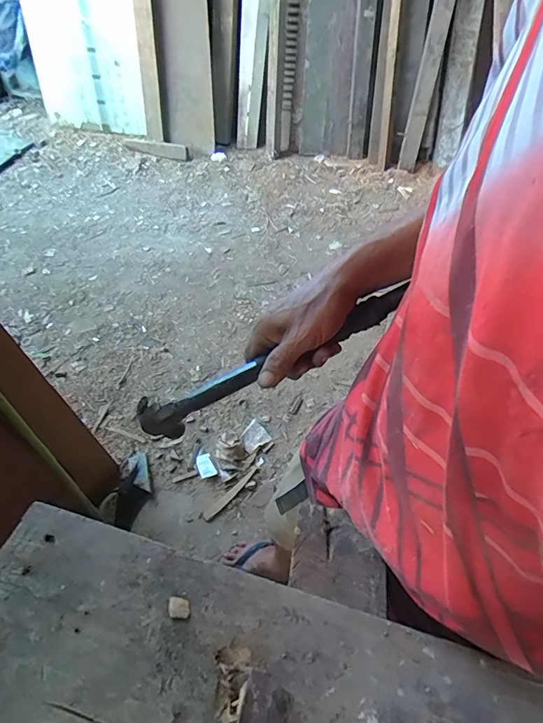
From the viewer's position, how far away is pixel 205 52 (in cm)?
241.1

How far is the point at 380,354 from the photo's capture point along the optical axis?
1.109 ft

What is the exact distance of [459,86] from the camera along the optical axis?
83.39 inches

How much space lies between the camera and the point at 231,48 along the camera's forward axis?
2.32 meters

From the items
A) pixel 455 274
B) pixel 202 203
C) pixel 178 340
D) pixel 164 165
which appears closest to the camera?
pixel 455 274

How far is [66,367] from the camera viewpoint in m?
1.55

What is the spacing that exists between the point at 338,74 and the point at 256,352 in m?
2.29

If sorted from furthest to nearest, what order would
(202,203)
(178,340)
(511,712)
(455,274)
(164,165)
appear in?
1. (164,165)
2. (202,203)
3. (178,340)
4. (511,712)
5. (455,274)

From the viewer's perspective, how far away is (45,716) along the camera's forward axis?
0.30 meters

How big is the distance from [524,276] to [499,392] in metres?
0.05

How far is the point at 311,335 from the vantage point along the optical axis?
41.9 cm

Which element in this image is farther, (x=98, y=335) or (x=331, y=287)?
(x=98, y=335)

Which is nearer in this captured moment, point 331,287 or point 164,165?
point 331,287

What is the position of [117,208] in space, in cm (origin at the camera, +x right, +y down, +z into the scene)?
(-77.6, -77.2, 217.4)

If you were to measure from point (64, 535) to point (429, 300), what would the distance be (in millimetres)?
360

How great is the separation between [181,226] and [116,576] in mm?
1907

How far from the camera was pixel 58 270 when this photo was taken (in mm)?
1889

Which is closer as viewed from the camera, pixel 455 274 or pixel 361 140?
pixel 455 274

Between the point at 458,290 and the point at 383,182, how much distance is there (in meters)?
2.24

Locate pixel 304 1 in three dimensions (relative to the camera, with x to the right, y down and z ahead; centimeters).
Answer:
(16.0, -174.0, 207.6)

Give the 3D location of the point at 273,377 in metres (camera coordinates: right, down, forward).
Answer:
(0.002, 0.016, 0.436)

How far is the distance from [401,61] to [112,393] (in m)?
1.99

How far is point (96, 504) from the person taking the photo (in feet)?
3.83
